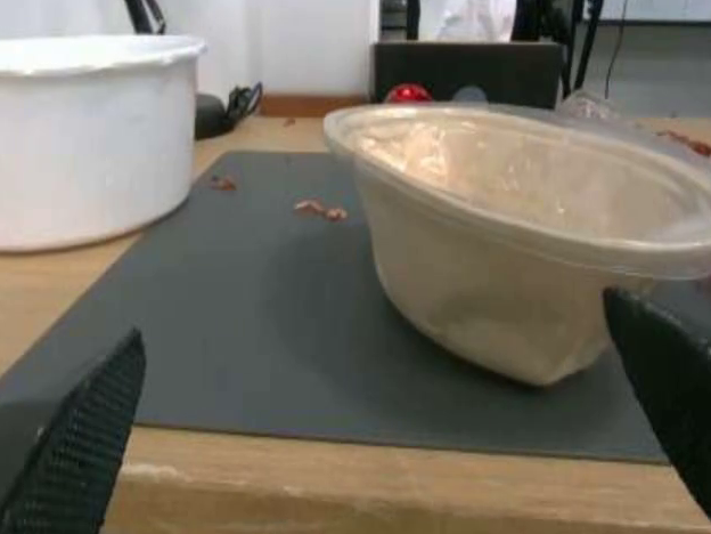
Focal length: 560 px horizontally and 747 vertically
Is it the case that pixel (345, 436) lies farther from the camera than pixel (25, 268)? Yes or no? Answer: No
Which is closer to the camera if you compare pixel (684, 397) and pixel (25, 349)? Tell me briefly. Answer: Should be pixel (684, 397).
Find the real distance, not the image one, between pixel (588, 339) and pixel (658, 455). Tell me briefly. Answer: Looks like 4.0 cm.
